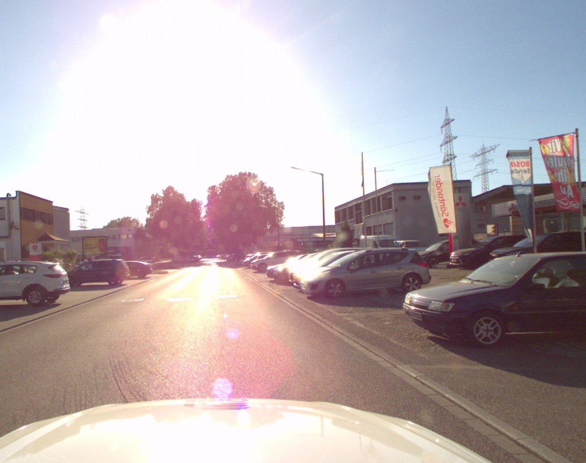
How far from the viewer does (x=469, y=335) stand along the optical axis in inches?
251

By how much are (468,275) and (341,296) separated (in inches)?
241

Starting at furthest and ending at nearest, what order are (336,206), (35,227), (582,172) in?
(336,206) > (35,227) > (582,172)

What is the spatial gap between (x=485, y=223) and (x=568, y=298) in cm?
4054

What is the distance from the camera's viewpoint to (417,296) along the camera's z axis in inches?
283

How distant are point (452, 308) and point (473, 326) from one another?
1.14 ft

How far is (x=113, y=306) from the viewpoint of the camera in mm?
12498

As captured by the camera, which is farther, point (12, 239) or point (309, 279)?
point (12, 239)

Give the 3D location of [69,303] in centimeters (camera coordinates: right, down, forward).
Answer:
(-842, 269, 1336)

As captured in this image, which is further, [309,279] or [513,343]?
[309,279]

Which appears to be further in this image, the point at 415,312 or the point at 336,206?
the point at 336,206

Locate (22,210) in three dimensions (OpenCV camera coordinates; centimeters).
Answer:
(-2822, -233, 3642)

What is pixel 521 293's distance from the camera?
660 cm

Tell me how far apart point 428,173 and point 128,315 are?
810 inches

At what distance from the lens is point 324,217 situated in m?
36.7

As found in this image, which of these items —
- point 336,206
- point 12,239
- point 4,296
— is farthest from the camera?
point 336,206

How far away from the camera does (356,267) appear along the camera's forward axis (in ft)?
44.0

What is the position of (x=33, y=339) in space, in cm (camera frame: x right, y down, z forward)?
(-532, 220, 709)

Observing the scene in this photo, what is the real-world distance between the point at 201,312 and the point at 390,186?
36.1 metres

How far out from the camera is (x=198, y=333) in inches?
286

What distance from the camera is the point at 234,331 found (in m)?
7.63

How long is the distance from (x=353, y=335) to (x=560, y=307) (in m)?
2.96

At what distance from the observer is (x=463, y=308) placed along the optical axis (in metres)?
6.46
